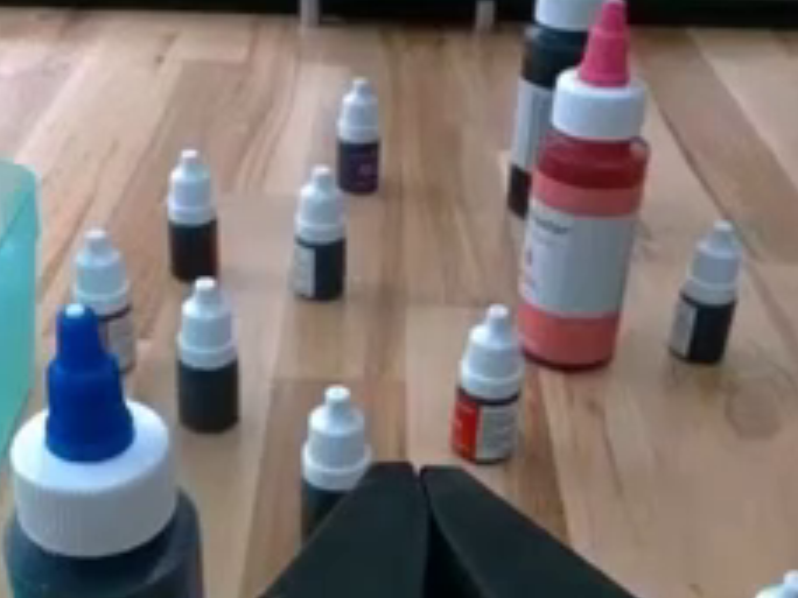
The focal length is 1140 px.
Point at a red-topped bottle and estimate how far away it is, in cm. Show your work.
Location: (589, 176)
Endpoints: (558, 364), (619, 2)
Size in the image = sqrt((619 - 558)**2 + (364 - 2)**2) = 367 px
Real size ~ 11.8 cm
Distance from the camera = focal length * real size / size in the image = 1140 * 11.8 / 367 = 36.7 cm
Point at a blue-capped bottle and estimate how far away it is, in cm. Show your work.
Location: (99, 543)
Endpoints: (10, 531), (198, 514)
Size in the image = sqrt((198 - 10)**2 + (531 - 514)**2) = 189 px
Real size ~ 3.2 cm
Distance from the camera = focal length * real size / size in the image = 1140 * 3.2 / 189 = 19.3 cm
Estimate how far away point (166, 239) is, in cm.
45.9
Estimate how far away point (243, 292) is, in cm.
42.4
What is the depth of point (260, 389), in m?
0.37
